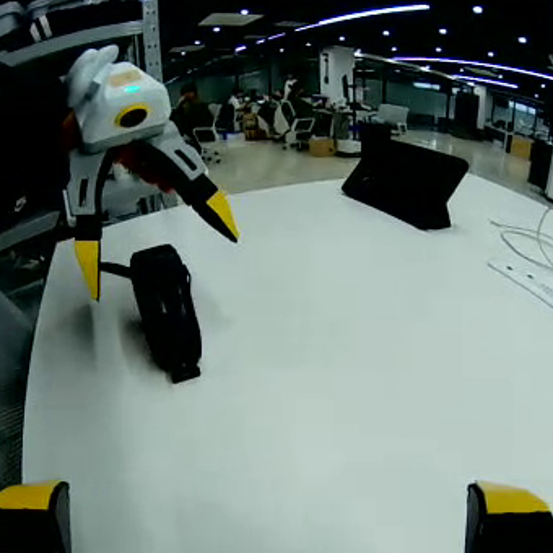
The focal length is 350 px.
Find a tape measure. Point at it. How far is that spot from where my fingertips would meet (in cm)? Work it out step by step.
Where the fingertips would meet: at (267, 484), depth ~ 12.5 cm
Tape measure: at (166, 309), depth ~ 25.7 cm
Ahead = object depth - fingertip depth = 25.7 - 12.5 = 13.2 cm
Right of the fingertips ~ -7.3 cm
Down from the fingertips ~ -7.4 cm
Total distance = sqrt(ahead**2 + right**2 + down**2) = sqrt(13.2**2 + (-7.3)**2 + (-7.4)**2) = 16.8 cm
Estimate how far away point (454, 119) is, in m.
4.756
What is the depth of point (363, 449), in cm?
21.3
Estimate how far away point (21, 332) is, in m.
0.339
